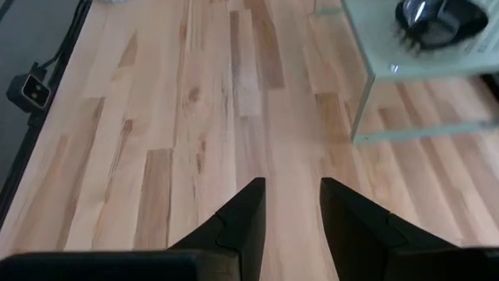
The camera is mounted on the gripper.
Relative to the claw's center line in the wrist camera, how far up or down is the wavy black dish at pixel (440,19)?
2.7 in up

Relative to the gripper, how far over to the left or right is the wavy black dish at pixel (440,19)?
6.7 in to the right

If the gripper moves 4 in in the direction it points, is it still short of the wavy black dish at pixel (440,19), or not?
yep

